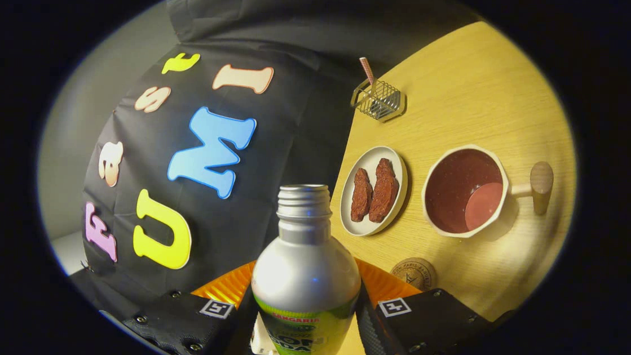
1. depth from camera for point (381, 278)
Maybe 9.7 cm.
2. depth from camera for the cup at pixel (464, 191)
Maybe 14.9 cm.
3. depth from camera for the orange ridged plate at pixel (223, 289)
Maybe 7.9 cm.
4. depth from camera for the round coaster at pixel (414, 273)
Maybe 18.1 cm.
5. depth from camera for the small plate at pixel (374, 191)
Maybe 32.9 cm.
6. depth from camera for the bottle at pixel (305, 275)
Maybe 7.8 cm.
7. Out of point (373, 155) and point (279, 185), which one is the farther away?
Looks like point (279, 185).
